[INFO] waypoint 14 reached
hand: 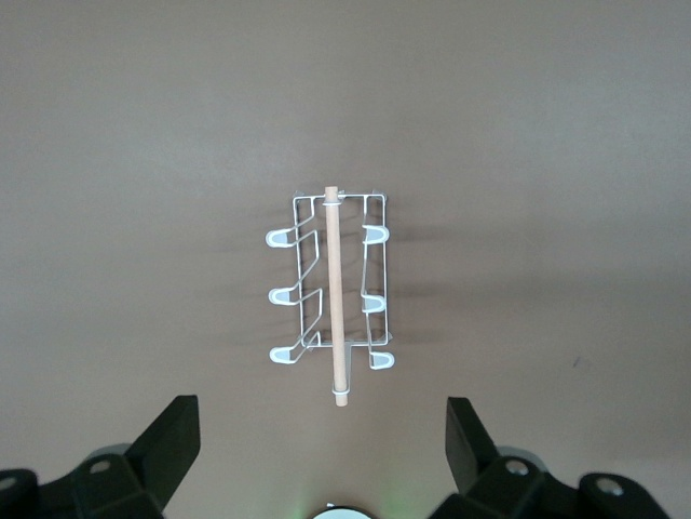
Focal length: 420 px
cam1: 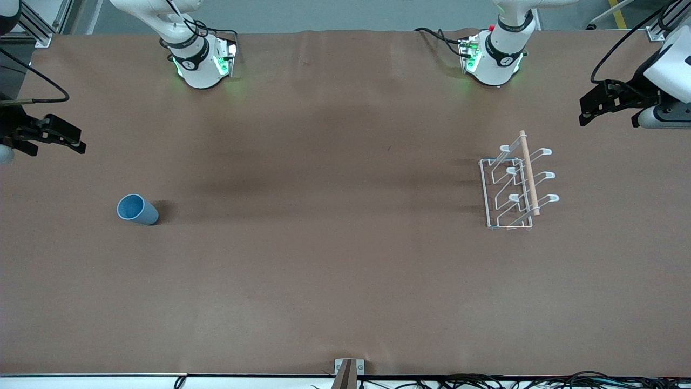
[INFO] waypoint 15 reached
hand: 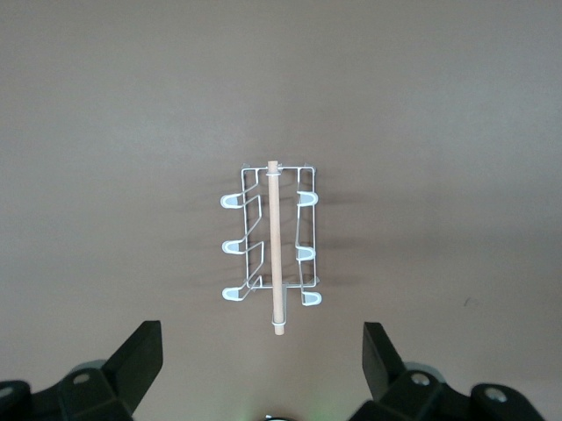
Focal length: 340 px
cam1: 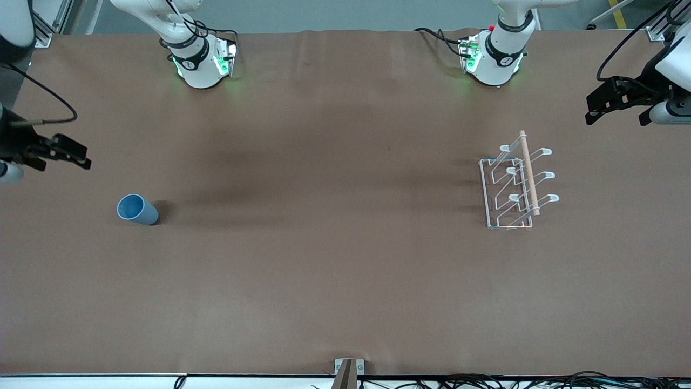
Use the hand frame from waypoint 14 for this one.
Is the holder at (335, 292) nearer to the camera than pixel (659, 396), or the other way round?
the holder at (335, 292)
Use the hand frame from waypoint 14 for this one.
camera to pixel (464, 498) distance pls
9.0 centimeters
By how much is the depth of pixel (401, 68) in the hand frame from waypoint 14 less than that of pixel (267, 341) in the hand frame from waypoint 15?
10.7 centimeters
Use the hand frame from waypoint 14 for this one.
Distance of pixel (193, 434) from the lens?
15.1 centimeters
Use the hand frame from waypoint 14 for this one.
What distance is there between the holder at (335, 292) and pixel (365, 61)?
33.7 centimeters
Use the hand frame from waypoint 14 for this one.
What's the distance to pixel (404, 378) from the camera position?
66.7 centimeters
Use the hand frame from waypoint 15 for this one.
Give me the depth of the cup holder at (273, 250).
47.4 centimeters
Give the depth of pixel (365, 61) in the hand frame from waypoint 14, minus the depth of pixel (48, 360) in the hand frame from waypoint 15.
-12.7 centimeters
